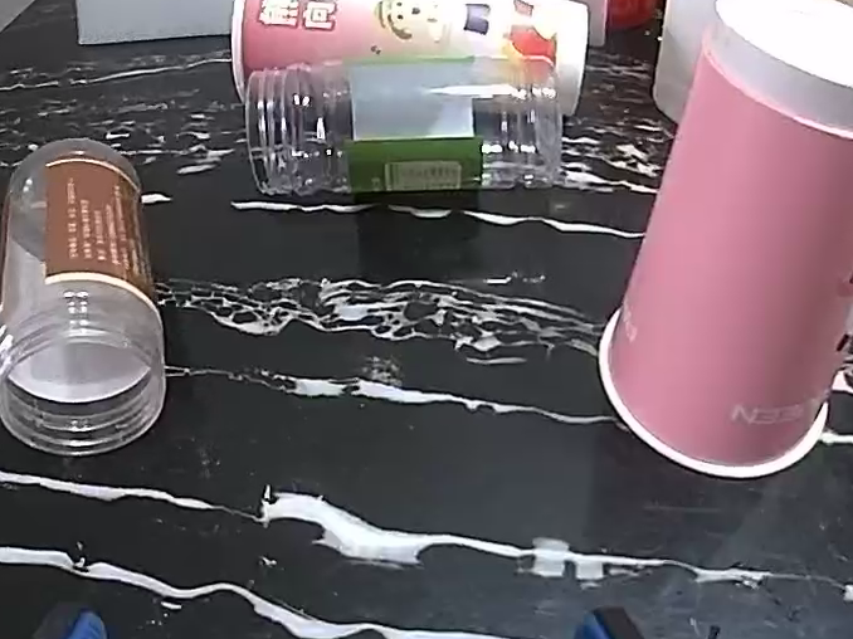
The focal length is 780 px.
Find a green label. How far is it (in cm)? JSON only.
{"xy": [437, 160], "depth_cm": 30.2}
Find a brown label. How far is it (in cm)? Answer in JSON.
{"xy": [93, 205], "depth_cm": 26.8}
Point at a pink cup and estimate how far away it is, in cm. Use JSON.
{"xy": [722, 347], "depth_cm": 20.3}
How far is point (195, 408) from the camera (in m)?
0.28
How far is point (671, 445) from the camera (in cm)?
23.9
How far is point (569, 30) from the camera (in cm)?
31.7
